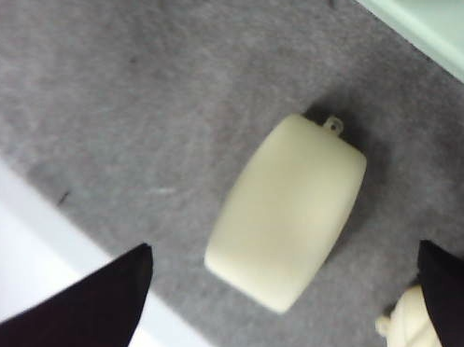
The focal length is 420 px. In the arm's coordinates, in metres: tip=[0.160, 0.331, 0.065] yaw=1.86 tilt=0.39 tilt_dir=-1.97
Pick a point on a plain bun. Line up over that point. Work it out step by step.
Plain bun: pixel (287, 214)
Where the gripper would land: (291, 251)
Offset right in the image ≈ -0.003 m
Offset up in the image ≈ 0.011 m
Image right, in the arm's axes = (cos(yaw), sin(yaw)) = (cos(1.86), sin(1.86)) = (-0.285, 0.958)
Image up, in the arm's axes = (-sin(yaw), cos(yaw)) = (-0.958, -0.285)
Move = offset right × image right + offset up × image up = -0.003 × (-0.285, 0.958) + 0.011 × (-0.958, -0.285) = (-0.010, -0.006) m
Target = tip + move = (0.160, 0.331) + (-0.010, -0.006) = (0.150, 0.325) m
Distance to move = √((-0.010)² + (-0.006)²) = 0.012 m
Lined up to begin with (within 0.02 m)? 0.012 < 0.02, so yes
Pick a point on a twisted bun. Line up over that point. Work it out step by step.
Twisted bun: pixel (410, 343)
Where the gripper would land: (291, 251)
Offset right in the image ≈ 0.036 m
Offset up in the image ≈ -0.035 m
Image right, in the arm's axes = (cos(yaw), sin(yaw)) = (cos(1.86), sin(1.86)) = (-0.285, 0.958)
Image up, in the arm's axes = (-sin(yaw), cos(yaw)) = (-0.958, -0.285)
Move = offset right × image right + offset up × image up = 0.036 × (-0.285, 0.958) + (-0.035) × (-0.958, -0.285) = (0.023, 0.044) m
Target = tip + move = (0.160, 0.331) + (0.023, 0.044) = (0.183, 0.375) m
Distance to move = √(0.023² + 0.044²) = 0.050 m
Lined up to begin with (within 0.02 m)? 0.050 ≥ 0.02, so no
